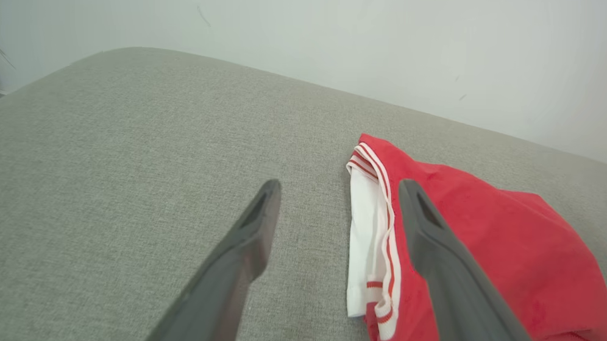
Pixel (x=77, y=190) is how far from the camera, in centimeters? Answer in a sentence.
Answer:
The range from the camera to pixel (x=77, y=190) is 22.2 cm.
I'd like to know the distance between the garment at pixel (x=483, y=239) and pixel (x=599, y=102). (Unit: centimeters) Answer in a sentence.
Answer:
The estimated distance from pixel (x=599, y=102) to the garment at pixel (x=483, y=239) is 69.2 cm.
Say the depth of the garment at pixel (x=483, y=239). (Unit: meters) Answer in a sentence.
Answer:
The camera is separated from the garment at pixel (x=483, y=239) by 0.207 m.
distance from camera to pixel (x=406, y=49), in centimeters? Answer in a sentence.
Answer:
From the viewpoint of this photo, pixel (x=406, y=49) is 57.3 cm away.
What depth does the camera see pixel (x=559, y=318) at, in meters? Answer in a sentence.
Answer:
Measured from the camera, pixel (x=559, y=318) is 0.189 m away.
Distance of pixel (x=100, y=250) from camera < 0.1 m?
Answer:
no
